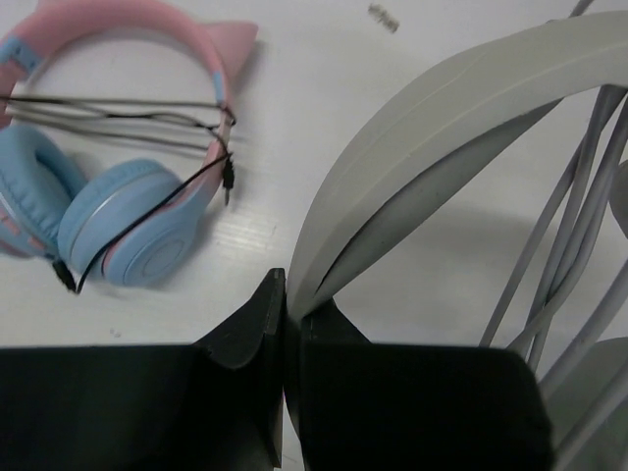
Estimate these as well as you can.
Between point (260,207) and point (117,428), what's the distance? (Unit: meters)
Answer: 0.281 meters
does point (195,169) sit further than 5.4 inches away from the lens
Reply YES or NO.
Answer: YES
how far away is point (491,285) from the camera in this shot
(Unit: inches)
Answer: 12.6 inches
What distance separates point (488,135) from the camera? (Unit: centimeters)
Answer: 8.6 centimeters
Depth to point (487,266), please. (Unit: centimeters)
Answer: 32.2 centimeters
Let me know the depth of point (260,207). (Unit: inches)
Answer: 12.1 inches
